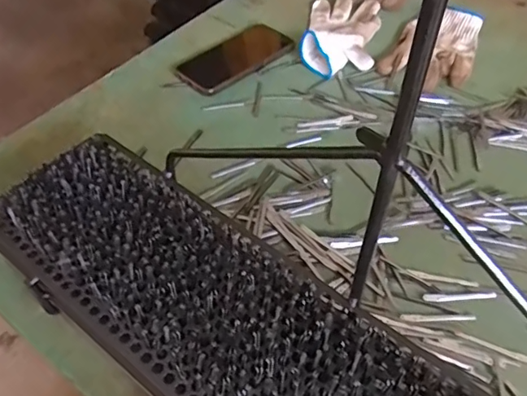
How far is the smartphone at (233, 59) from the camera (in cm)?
69.7
